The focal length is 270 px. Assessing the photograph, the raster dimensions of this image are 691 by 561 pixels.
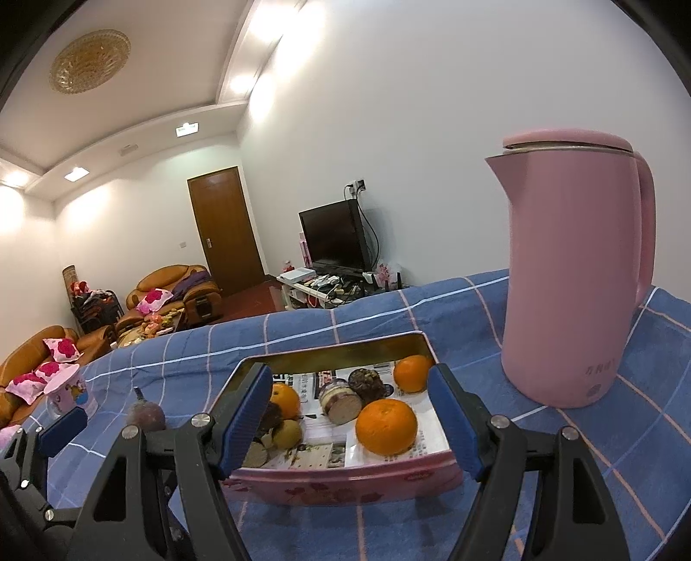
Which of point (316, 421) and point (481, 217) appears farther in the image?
point (481, 217)

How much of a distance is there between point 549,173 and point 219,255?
4524 mm

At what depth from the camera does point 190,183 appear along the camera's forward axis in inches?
137.47

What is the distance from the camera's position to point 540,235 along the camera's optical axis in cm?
14.7

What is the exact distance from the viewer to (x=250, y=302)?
358.4cm

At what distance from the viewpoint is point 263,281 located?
451.6 cm

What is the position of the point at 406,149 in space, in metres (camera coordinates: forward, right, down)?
(1.180, 0.293, -0.751)

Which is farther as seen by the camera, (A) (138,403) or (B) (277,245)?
(B) (277,245)

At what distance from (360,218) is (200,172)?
357.6 cm

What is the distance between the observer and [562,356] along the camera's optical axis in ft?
0.496

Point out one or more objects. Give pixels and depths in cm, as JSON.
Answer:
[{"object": "oranges", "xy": [387, 425], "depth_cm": 17.1}, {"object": "tin", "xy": [346, 479], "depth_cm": 12.9}, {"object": "pink kettle", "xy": [570, 294], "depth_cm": 13.6}]

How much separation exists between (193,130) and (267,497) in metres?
4.584

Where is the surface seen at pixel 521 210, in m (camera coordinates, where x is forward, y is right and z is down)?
(0.159, 0.127, -0.064)

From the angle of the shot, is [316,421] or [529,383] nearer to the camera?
[529,383]

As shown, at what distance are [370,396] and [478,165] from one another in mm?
1051

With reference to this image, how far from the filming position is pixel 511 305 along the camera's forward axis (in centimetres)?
21.4

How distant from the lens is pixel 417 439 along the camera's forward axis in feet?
0.609

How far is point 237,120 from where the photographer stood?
10.827ft
